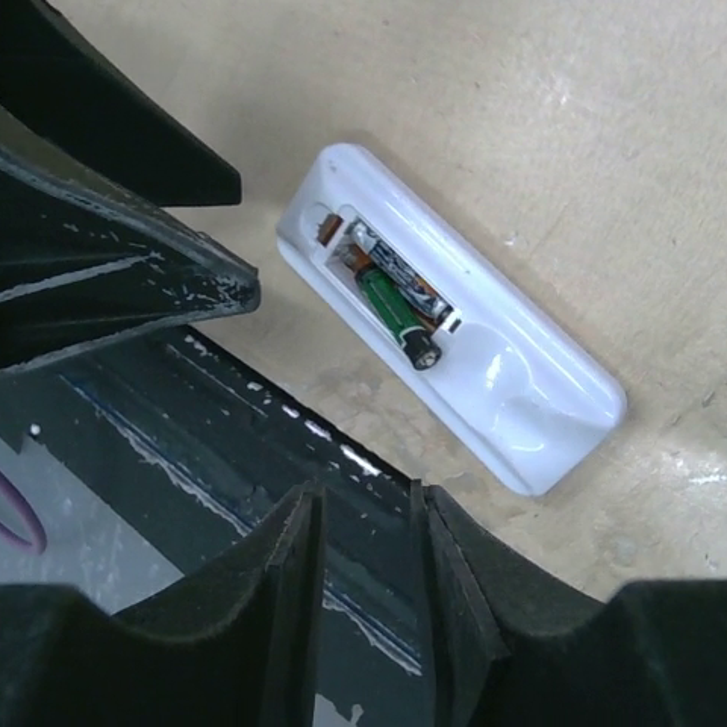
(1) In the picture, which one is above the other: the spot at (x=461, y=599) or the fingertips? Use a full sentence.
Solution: In the picture, the fingertips are above the spot at (x=461, y=599).
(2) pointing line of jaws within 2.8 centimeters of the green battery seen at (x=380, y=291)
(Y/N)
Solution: Y
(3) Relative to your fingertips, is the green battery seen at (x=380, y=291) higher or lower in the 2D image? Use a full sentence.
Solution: The green battery seen at (x=380, y=291) is higher in the 2D image.
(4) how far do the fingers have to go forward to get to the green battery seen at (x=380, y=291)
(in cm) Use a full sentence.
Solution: Along the gripper's pointing direction, the green battery seen at (x=380, y=291) lies ahead of the fingertips by 8.5 centimeters.
